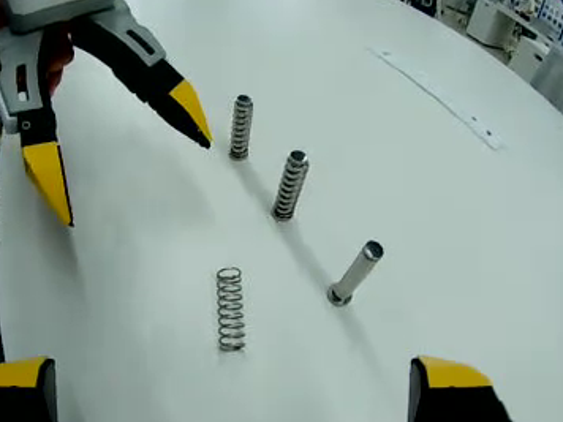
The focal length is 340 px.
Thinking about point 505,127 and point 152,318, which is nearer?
point 152,318

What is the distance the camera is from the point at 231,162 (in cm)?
29.2

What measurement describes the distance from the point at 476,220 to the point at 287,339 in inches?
9.36

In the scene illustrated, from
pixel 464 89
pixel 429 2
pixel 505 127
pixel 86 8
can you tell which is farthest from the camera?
pixel 429 2

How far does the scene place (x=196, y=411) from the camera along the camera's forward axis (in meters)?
0.160

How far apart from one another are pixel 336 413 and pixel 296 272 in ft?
0.332

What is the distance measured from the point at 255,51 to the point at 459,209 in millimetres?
353

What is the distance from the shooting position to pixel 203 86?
1.208ft

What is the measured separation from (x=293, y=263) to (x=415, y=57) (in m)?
0.552

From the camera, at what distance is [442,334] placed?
0.721 ft

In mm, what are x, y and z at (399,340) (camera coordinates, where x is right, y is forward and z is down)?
(85, 212, 90)

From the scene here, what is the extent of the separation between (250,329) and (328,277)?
0.225 ft

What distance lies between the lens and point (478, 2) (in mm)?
3706

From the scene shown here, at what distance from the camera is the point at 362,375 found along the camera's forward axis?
192 millimetres

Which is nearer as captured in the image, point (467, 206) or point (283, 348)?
point (283, 348)

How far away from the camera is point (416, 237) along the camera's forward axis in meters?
0.275

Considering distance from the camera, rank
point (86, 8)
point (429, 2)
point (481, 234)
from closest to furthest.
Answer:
point (86, 8) → point (481, 234) → point (429, 2)

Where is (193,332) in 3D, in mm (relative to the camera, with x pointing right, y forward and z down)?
(-52, 191, 75)

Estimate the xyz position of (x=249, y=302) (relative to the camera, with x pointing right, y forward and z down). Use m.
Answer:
(-0.020, 0.211, 0.060)

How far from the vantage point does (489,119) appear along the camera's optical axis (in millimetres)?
479

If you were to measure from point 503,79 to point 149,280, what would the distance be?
915 millimetres

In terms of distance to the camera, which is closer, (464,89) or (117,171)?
(117,171)

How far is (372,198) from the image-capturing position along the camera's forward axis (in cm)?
29.5
